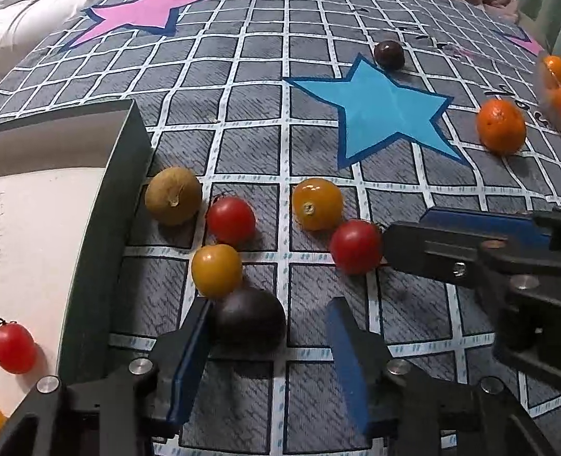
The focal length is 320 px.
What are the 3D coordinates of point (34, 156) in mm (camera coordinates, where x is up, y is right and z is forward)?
(45, -154, 155)

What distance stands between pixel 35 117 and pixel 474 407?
0.777ft

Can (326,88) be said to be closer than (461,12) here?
Yes

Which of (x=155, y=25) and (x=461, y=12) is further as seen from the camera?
(x=461, y=12)

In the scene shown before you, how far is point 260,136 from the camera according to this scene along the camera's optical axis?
177 mm

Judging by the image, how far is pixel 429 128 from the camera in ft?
0.629

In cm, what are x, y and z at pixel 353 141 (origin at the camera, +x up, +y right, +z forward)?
(5.0, 4.3, 17.9)

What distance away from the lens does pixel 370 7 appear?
1.047ft

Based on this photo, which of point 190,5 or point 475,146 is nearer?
point 475,146

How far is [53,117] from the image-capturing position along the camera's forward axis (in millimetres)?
143

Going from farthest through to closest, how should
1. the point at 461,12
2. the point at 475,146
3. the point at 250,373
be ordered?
the point at 461,12 → the point at 475,146 → the point at 250,373

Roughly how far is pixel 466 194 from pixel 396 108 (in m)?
0.078

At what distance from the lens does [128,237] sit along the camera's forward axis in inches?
5.53

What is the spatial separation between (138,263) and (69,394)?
0.257ft

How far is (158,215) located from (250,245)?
43 mm

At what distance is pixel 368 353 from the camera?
8.3 centimetres

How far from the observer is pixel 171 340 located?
3.47 inches

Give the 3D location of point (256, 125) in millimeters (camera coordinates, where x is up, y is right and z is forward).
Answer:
(61, -14, 183)

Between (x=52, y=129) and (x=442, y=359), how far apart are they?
0.233 metres

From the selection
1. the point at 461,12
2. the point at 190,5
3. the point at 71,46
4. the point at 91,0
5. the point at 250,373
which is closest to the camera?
the point at 250,373

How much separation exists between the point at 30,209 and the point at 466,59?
0.398 metres

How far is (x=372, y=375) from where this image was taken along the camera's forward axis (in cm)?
7.4

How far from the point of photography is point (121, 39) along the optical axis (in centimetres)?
25.9
